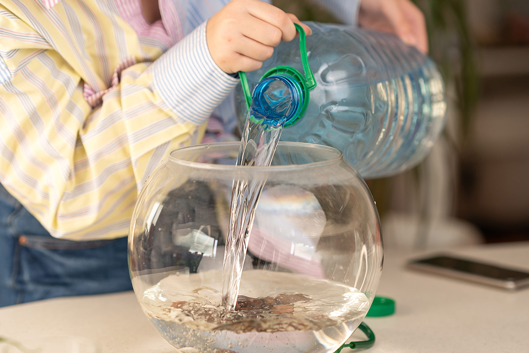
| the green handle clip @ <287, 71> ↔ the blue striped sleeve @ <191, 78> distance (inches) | 5 |
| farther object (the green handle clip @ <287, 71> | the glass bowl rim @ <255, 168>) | green handle clip |
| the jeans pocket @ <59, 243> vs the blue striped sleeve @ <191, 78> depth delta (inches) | 7 |
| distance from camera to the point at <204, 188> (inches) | 23 |
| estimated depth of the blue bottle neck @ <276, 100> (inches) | 27 |
